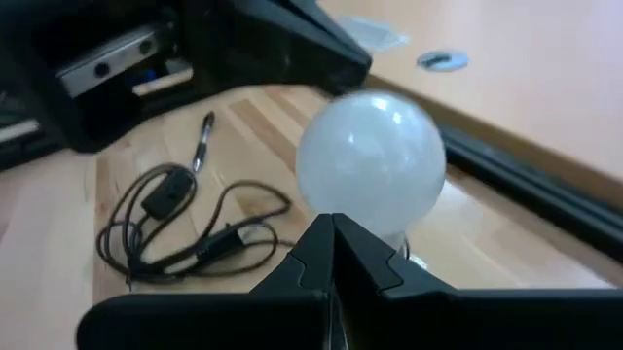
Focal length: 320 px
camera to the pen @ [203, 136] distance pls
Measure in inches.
It's roughly 16.8 in from the lens.
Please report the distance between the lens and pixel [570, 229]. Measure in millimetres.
Maybe 232 mm.
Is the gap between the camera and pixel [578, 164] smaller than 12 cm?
No.
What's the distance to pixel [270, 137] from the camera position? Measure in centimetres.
The depth is 40.8 cm.
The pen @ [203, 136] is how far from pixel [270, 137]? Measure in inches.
It's about 3.7 in.
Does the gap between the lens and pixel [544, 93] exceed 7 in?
Yes.
